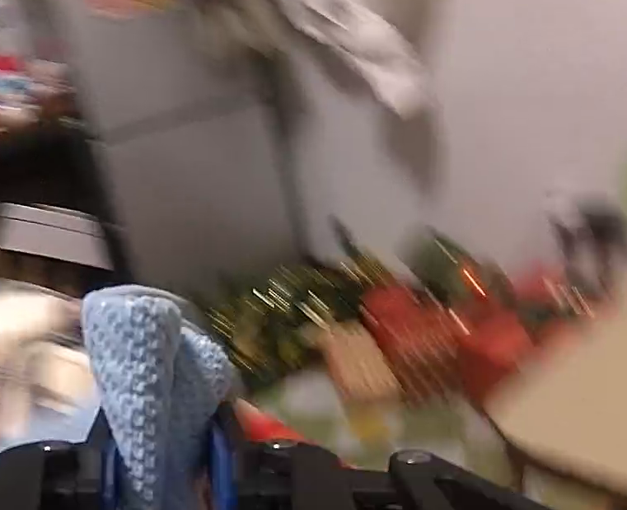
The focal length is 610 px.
Of point x=549, y=252 and point x=458, y=281, the one nearer the lens is point x=549, y=252.
Looking at point x=408, y=86 and point x=593, y=99, what sits nearer the lens is point x=593, y=99.
Of point x=554, y=171 and point x=58, y=96, the one farther from the camera is point x=58, y=96.
The depth of point x=302, y=356 is 155.7 cm.
A string stretched from point x=593, y=99 to point x=458, y=281 would measure 55.8 cm.
